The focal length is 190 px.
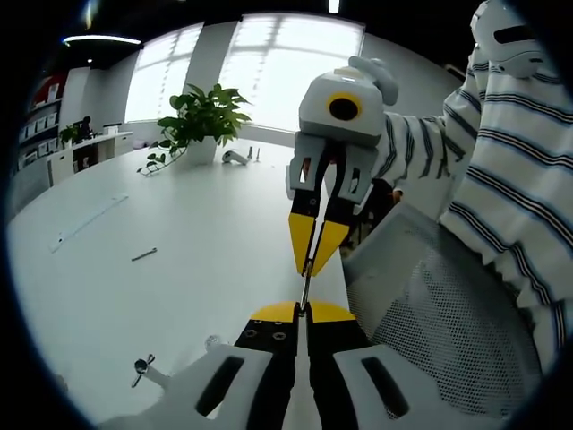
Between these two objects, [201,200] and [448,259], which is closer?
[448,259]

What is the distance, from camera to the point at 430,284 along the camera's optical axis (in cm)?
19.9

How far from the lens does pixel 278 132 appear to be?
7.114 feet

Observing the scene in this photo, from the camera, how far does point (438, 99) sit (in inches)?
63.40

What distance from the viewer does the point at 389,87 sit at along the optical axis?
119 mm

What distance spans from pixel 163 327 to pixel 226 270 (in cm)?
13.1

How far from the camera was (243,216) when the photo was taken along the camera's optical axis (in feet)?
1.370

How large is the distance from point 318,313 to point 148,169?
2.583ft

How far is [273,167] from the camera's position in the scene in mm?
885

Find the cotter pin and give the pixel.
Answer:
[305,290]

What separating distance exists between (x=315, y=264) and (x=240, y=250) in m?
0.206

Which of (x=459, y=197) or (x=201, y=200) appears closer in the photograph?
(x=459, y=197)

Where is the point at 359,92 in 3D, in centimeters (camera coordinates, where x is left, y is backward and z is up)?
(-4.4, -11.2, 9.3)

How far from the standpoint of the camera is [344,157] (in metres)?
0.172

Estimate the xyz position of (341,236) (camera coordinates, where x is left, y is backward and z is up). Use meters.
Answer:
(-0.033, -0.147, -0.013)

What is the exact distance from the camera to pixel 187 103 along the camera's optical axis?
0.564 meters

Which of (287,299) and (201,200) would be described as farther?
(201,200)

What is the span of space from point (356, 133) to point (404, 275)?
20.9 cm
